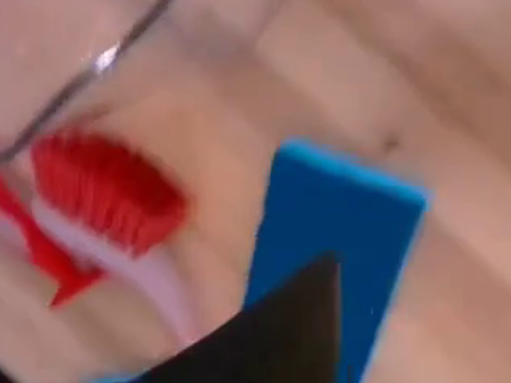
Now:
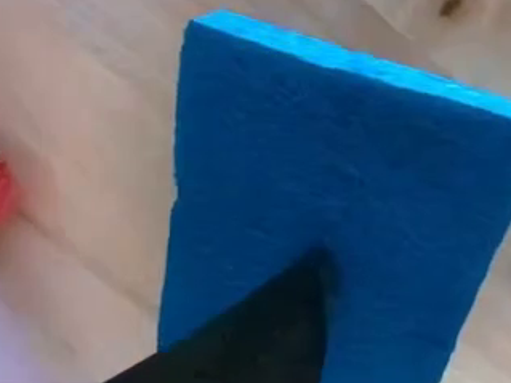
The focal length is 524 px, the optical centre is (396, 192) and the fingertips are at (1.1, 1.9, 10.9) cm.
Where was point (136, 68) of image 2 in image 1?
[246, 155]
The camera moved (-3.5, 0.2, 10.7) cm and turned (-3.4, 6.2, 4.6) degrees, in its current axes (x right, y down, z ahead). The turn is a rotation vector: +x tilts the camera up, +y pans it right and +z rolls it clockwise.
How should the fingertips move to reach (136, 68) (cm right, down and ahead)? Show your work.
Same point in image 1: (246, 155)
Lens distortion: small
Without the rotation = (246, 155) rotated by (3.4, -6.2, -4.6) degrees = (178, 137)
Parallax in y = 137 - 68 = 69 px
Pixels from centre = 137 - 192 = -55 px
Depth = (focal length * move down - pixels from centre * move ahead) / parallax = (524 * 0.2 - (-55) * 10.7) / 69 = (104.8 - (-588.5)) / 69 = 693.3 / 69 = 10.0 cm
Right of the camera = (x - centre x) * depth / focal length = (136 - 396) * 10.0 / 524 = -5.0 cm
Down from the camera = (y - centre y) * depth / focal length = (68 - 192) * 10.0 / 524 = -2.4 cm
Offset = (right, down, depth) - fingertips = (-5.0, -2.4, 10.0) - (1.1, 1.9, 10.9) = (-6.1, -4.3, -0.9) cm
Between the fingers? no
